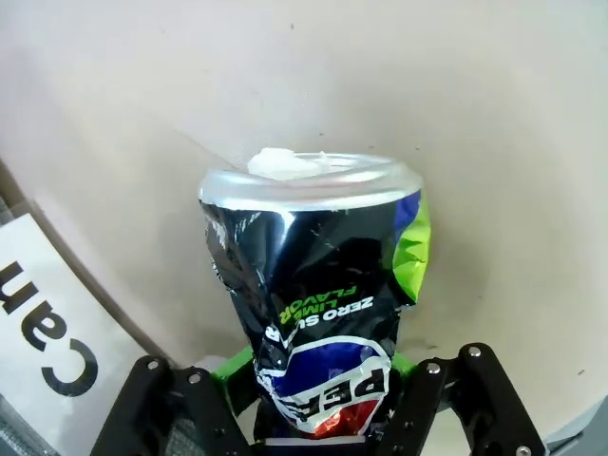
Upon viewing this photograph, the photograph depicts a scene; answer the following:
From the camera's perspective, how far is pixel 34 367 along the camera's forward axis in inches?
4.21

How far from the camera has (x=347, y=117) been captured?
0.117 metres

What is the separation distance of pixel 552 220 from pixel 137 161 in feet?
0.583

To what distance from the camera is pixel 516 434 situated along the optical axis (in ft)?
0.212

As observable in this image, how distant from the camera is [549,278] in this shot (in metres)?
0.125

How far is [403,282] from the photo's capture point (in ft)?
0.304

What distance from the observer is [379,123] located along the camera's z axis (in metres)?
0.117

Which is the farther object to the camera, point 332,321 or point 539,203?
point 539,203

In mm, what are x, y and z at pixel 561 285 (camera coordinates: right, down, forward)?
(119, 24, 125)

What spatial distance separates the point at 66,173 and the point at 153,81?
0.066 meters

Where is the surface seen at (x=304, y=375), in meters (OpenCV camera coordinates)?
(0.000, 0.039, 0.088)

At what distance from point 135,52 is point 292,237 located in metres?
0.110

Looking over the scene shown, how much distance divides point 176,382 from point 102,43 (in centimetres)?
14.3

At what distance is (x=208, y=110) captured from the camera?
0.401 feet

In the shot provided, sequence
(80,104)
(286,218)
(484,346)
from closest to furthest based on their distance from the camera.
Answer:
(286,218) → (484,346) → (80,104)

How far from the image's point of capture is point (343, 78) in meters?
0.113

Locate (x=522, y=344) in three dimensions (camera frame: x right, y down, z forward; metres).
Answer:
(0.105, 0.053, 0.137)

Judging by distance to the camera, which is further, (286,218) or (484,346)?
(484,346)

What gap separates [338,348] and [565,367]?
0.149 metres

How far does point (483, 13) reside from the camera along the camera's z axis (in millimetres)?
98

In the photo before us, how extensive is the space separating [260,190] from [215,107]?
0.059 m

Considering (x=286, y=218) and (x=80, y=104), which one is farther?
(x=80, y=104)

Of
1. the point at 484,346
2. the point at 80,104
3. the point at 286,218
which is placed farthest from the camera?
the point at 80,104
